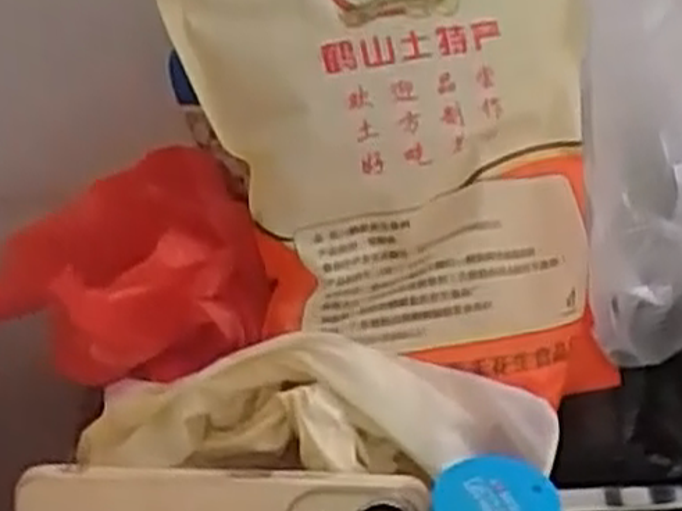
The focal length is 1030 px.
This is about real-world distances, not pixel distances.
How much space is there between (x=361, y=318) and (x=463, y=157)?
0.085 m

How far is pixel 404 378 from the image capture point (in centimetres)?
43.0

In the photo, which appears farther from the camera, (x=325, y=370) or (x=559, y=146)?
(x=559, y=146)

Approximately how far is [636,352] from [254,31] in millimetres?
223

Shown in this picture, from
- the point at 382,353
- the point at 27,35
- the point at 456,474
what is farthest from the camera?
the point at 27,35

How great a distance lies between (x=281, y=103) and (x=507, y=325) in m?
0.138

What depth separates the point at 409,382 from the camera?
43.0cm

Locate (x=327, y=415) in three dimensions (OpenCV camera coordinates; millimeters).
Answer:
(-6, 67, 432)

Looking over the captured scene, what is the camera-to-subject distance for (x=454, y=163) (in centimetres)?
45.9

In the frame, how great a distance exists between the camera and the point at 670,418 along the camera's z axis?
44.5 cm

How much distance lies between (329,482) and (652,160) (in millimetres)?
180

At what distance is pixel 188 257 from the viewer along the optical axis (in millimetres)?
470

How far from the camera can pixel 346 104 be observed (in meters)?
0.457

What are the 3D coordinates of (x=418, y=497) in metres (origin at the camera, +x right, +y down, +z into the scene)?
(0.031, 0.098, 0.413)

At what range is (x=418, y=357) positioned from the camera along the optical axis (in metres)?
0.446

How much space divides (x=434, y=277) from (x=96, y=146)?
13.61 inches

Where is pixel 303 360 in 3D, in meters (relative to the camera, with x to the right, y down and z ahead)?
(-0.015, 0.044, 0.431)

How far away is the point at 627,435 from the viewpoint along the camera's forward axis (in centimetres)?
44.7

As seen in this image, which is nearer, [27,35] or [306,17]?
[306,17]

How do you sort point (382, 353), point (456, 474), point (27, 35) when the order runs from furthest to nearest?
1. point (27, 35)
2. point (382, 353)
3. point (456, 474)

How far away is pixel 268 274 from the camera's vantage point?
19.13 inches

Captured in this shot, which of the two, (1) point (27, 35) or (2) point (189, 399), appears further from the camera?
(1) point (27, 35)

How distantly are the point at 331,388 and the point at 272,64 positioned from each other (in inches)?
5.62
